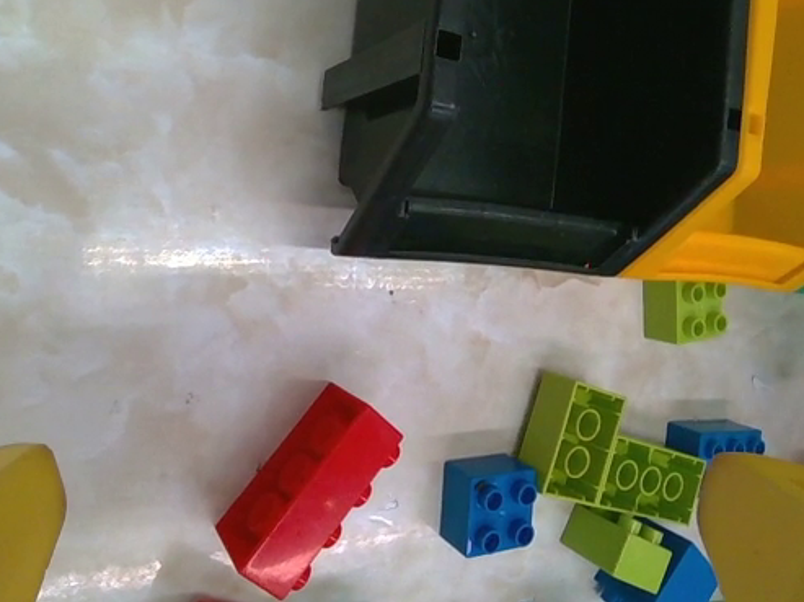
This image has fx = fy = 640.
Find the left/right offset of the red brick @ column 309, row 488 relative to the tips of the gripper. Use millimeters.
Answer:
left: 23
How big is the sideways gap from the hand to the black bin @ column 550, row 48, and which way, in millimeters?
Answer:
right: 71
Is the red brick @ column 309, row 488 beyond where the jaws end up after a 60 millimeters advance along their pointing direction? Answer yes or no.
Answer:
Yes
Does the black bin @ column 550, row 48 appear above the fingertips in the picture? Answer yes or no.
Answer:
Yes
